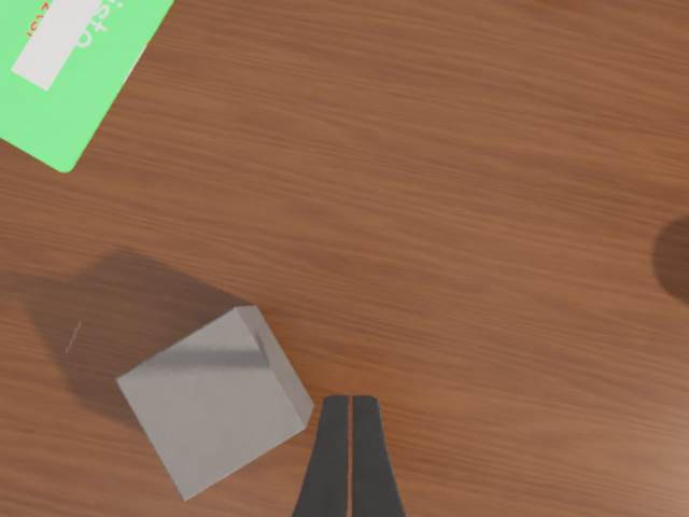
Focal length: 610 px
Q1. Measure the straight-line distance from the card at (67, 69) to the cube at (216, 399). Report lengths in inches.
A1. The cube at (216, 399) lies at a distance from the card at (67, 69) of about 5.0 inches.

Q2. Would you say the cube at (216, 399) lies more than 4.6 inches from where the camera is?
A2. yes

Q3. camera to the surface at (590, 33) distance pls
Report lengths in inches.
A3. The scene depth at the surface at (590, 33) is 8.2 inches.

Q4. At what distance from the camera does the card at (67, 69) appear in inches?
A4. From where the picture was taken, the card at (67, 69) is about 8.2 inches away.

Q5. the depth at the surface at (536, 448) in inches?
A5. Measured from the camera, the surface at (536, 448) is 7.9 inches away.

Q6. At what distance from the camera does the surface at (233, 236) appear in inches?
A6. The z-distance from the camera to the surface at (233, 236) is 8.1 inches.

